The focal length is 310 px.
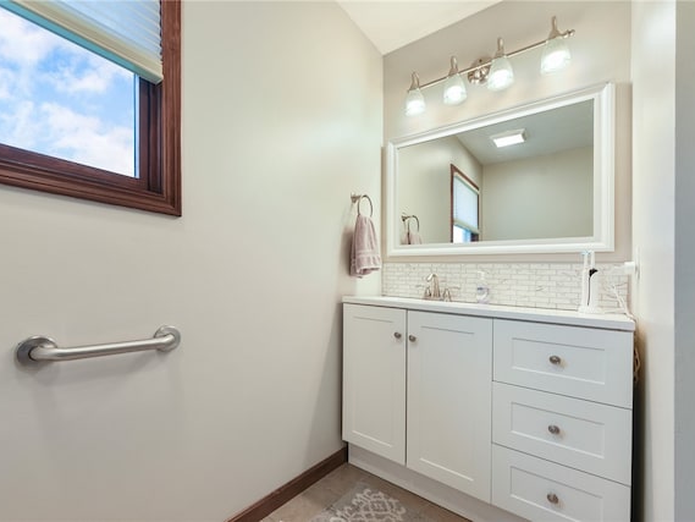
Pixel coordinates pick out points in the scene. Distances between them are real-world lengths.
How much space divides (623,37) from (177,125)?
6.29 feet

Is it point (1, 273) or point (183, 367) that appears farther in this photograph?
point (183, 367)

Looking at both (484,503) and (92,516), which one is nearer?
(92,516)

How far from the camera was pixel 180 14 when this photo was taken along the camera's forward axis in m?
1.04

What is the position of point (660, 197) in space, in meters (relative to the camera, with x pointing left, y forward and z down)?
(-0.75, 0.75, -0.15)

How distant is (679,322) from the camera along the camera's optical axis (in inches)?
22.8

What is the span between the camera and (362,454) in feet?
5.56

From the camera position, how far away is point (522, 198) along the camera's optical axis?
1633 millimetres

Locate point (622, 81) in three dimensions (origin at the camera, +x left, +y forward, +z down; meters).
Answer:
(-1.22, 1.39, -0.80)

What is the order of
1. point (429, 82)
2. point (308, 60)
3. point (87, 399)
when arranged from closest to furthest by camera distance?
point (87, 399) → point (308, 60) → point (429, 82)

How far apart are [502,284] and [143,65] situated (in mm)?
1762

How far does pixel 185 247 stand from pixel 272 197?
46cm

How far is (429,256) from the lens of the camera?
73.8 inches

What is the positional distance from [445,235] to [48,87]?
1.76m

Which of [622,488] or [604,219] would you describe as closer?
[622,488]

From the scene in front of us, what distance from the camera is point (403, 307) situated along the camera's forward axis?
1.49m

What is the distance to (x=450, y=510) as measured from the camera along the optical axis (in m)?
1.40

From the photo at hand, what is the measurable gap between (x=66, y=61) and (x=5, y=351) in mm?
807

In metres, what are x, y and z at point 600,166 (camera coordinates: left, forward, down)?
(-1.14, 1.42, -0.43)

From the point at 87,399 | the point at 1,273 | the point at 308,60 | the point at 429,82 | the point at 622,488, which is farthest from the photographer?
the point at 429,82

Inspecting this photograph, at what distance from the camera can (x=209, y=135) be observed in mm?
1134

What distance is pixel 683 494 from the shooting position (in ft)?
1.87

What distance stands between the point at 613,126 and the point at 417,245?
105 cm
